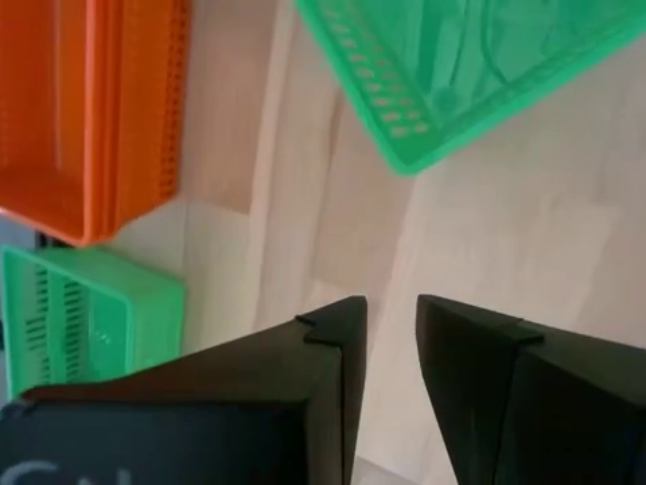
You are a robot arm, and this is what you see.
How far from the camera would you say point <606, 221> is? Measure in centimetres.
roughly 19.3 cm
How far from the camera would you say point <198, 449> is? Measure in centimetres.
roughly 3.7 cm
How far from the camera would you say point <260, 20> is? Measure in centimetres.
roughly 24.6 cm
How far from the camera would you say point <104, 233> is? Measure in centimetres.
roughly 23.4 cm
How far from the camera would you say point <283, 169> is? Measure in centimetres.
roughly 25.7 cm
